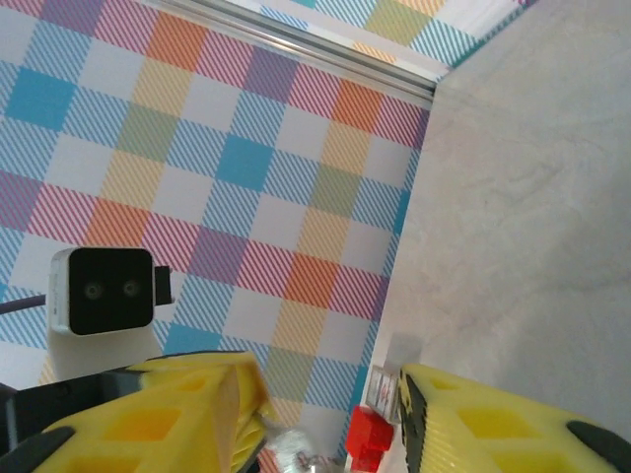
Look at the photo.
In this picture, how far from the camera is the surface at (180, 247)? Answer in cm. Roughly 67.6 cm
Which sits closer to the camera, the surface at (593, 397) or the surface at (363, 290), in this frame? The surface at (593, 397)
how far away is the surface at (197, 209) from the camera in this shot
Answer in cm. Roughly 68.5 cm
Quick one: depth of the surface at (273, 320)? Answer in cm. Roughly 70.1 cm
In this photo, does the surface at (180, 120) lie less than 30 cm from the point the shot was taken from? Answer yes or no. No
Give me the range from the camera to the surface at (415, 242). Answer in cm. Roughly 61.5 cm
